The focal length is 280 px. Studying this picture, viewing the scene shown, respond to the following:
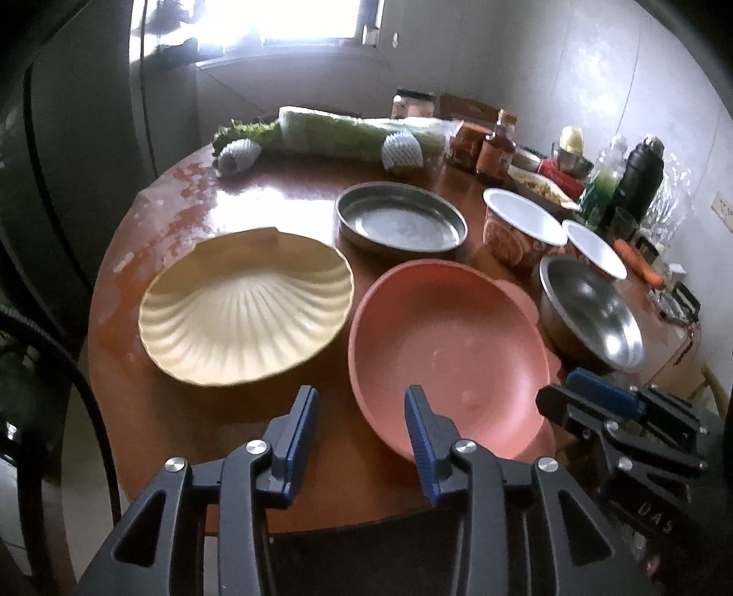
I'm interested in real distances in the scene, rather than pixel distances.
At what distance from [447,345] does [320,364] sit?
8.7cm

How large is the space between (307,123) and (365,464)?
450mm

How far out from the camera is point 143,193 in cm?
31.4

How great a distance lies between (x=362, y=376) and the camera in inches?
5.92

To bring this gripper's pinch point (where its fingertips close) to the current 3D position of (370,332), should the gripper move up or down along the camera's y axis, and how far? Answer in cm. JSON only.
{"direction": "up", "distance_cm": 2.7}

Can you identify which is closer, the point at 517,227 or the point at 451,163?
the point at 517,227

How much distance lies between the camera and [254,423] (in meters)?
0.146

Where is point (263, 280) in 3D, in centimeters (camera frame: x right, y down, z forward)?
(-7.9, -3.1, 21.1)

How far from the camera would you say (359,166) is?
408 millimetres

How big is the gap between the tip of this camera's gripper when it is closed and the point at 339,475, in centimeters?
5.1

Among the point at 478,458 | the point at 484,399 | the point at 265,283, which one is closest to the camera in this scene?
the point at 478,458

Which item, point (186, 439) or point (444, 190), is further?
point (444, 190)

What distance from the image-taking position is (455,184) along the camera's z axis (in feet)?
1.362

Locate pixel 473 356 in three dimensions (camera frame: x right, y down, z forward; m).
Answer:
(0.076, 0.025, 0.185)

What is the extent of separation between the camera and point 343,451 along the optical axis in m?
0.144

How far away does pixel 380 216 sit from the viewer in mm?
301

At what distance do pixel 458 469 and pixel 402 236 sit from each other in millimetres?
246

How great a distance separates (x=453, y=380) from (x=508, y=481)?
0.111 metres

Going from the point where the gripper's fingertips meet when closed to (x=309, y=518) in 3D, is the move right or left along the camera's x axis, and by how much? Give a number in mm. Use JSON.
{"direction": "left", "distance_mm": 28}

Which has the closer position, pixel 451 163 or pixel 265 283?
pixel 265 283

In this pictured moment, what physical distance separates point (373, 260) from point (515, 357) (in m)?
0.148

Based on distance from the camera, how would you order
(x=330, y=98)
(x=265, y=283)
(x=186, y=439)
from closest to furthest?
(x=186, y=439) < (x=265, y=283) < (x=330, y=98)

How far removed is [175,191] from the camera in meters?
0.318

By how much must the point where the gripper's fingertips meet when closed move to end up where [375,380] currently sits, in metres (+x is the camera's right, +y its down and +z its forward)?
(0.007, -0.001, 0.024)

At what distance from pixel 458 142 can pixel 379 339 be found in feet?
1.590

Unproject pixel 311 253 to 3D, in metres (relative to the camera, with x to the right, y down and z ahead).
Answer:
(-0.041, -0.053, 0.215)

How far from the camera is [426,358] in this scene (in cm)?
18.1
